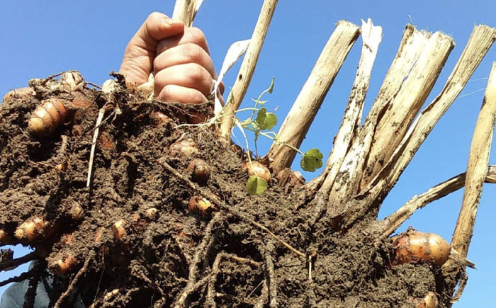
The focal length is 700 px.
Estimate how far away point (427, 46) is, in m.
0.60
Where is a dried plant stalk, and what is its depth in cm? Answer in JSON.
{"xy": [421, 127], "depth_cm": 58.8}
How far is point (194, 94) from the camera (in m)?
0.61
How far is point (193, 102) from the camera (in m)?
0.61
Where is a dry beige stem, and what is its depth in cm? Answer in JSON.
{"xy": [378, 108], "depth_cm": 59.0}
